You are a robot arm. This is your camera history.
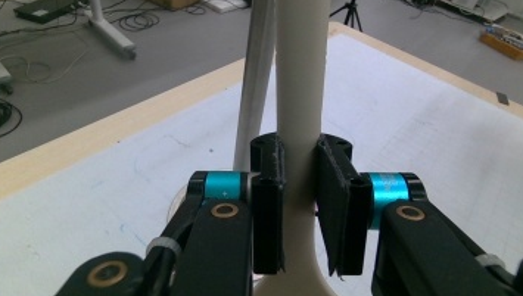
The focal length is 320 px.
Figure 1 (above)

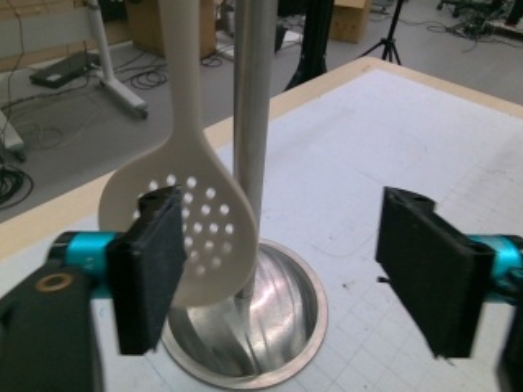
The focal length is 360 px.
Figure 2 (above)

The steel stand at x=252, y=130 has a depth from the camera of 0.185 m.
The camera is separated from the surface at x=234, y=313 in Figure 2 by 0.297 m.
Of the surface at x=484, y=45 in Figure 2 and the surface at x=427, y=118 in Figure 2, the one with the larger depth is the surface at x=484, y=45 in Figure 2.
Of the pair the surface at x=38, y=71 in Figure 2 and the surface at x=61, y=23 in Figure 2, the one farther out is the surface at x=38, y=71 in Figure 2.
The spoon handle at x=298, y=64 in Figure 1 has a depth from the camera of 0.089 m.
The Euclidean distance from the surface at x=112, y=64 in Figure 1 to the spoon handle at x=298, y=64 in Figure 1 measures 1.833 m.
